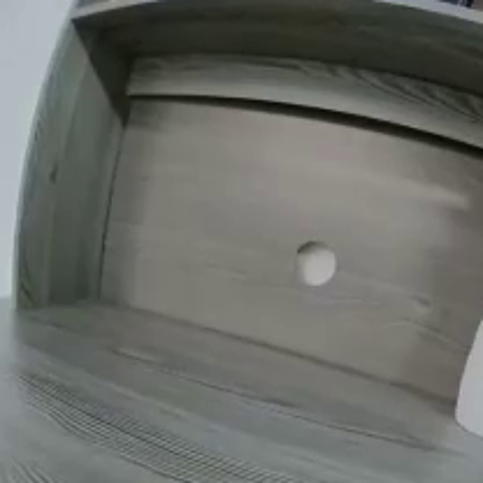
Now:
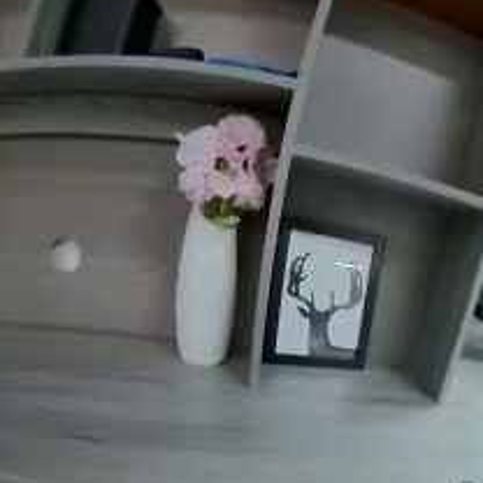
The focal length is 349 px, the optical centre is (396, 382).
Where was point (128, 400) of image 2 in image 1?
[435, 482]
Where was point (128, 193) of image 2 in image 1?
[418, 207]
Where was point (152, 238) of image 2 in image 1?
[437, 266]
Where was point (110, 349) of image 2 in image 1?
[364, 393]
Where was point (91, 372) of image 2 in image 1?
[357, 424]
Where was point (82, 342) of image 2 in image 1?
[323, 376]
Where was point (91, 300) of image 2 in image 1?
[338, 326]
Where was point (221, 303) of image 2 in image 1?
out of view
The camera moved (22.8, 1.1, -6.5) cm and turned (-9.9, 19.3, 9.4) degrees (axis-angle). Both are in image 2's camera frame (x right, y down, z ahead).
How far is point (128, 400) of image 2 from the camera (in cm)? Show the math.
Match in image 1: (435, 482)
Lens distortion: too large to triangulate
Estimated depth ≈ 31.0 cm
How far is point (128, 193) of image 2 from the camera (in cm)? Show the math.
Match in image 1: (418, 207)
Lens distortion: too large to triangulate
Estimated depth ≈ 36.5 cm
